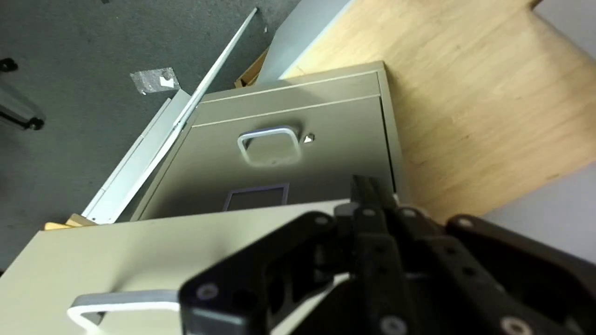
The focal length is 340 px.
| lens-to-point at column 570, row 263 distance | 3.9 inches |
| depth of the point at column 326, row 225 | 4.6 inches |
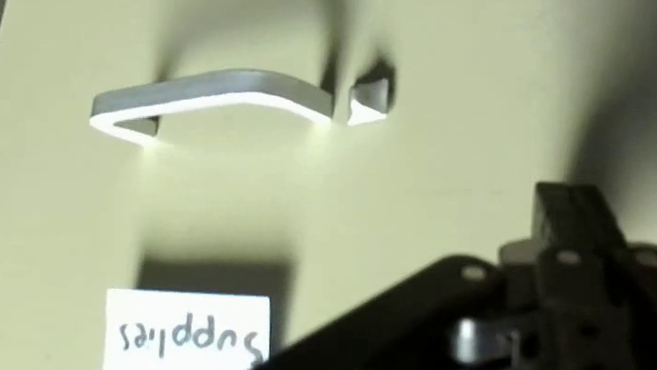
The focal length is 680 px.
| lens-to-point at column 513, row 314 distance | 4.7 inches |
| depth of the point at column 354, row 364 | 3.8 inches |
